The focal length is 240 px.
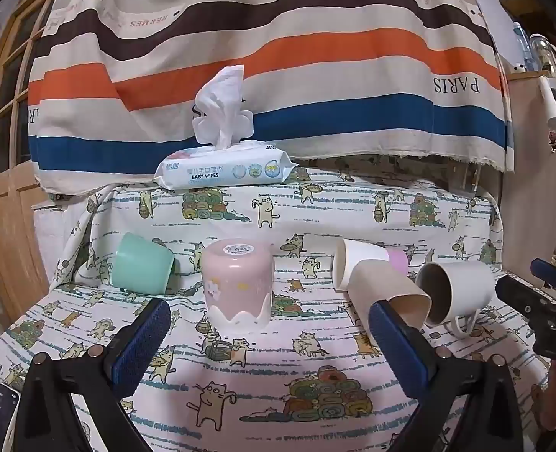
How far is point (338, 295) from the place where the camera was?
1.083 ft

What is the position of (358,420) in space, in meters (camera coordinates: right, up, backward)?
(0.068, -0.156, -0.133)

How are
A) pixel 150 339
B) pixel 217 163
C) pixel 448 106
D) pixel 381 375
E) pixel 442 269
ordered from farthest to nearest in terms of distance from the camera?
pixel 448 106
pixel 217 163
pixel 442 269
pixel 381 375
pixel 150 339

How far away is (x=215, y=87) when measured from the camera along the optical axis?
0.306m

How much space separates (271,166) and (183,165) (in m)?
0.131

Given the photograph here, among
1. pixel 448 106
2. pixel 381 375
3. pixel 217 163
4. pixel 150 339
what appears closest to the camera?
pixel 150 339

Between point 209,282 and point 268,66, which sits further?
point 268,66

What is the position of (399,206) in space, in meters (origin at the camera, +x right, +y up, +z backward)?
(0.217, 0.035, -0.381)

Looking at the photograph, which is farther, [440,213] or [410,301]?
[440,213]

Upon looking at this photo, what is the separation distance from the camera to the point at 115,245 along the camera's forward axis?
1.158ft

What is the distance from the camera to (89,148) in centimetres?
30.0

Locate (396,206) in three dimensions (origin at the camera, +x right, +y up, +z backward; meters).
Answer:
(0.211, 0.035, -0.381)

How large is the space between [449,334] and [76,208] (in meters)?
0.616

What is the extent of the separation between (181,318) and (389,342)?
0.257 meters

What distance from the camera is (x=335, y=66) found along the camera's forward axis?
346 mm

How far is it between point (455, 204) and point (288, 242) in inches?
14.45

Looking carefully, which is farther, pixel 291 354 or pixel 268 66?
pixel 268 66

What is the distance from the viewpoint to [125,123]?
1.035ft

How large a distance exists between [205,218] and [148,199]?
0.337 ft

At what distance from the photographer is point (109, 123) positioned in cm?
29.7

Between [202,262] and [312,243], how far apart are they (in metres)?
0.200

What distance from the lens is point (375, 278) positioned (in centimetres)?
25.1

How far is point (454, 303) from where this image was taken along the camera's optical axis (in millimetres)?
206
